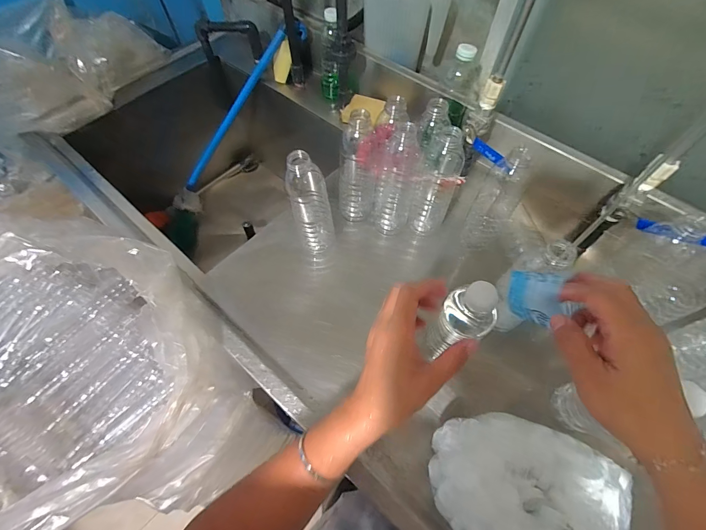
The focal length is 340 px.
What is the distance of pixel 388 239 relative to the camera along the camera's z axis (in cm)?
65.8

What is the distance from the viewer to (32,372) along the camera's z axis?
2.020 feet

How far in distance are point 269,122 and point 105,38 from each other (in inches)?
18.12

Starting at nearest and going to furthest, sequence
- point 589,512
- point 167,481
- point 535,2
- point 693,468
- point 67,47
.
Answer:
point 693,468
point 589,512
point 167,481
point 535,2
point 67,47

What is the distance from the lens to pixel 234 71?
0.955 metres

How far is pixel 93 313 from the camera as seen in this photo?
661mm

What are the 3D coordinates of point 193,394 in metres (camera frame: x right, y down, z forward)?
(-0.218, 0.177, 0.465)

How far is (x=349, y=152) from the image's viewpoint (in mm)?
517

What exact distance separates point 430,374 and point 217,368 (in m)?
0.347

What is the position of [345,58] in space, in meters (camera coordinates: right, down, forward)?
(-0.015, -0.409, 0.675)

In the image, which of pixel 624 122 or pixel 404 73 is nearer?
pixel 624 122

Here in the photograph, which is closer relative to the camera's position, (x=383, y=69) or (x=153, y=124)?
(x=383, y=69)

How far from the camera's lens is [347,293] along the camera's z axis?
64.1cm

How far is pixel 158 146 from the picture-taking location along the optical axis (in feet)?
3.048

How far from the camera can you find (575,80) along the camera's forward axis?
0.604 meters

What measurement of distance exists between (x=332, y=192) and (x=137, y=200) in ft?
2.119

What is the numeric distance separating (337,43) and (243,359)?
598mm

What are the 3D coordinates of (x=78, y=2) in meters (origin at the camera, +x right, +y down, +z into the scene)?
(-0.678, -0.647, 0.842)

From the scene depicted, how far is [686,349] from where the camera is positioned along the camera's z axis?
1.607ft

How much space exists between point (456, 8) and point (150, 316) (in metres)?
0.883

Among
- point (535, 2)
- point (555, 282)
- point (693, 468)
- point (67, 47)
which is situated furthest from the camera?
point (67, 47)

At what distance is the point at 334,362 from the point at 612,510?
1.303 feet
